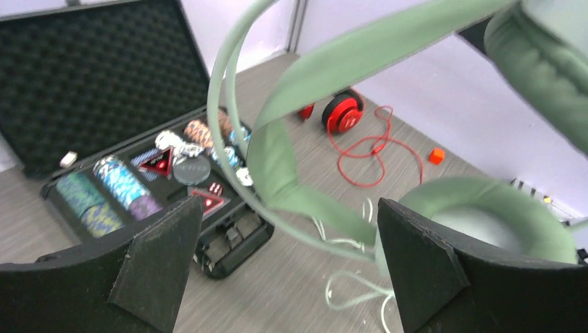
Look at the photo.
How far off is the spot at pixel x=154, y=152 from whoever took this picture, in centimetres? 50.5
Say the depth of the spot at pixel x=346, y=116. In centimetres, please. 65.9
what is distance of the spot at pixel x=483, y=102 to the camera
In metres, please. 0.688
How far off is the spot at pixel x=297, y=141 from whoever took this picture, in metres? 0.667
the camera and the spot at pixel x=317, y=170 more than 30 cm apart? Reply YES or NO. YES
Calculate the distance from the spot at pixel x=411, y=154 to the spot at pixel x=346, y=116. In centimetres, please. 19.8
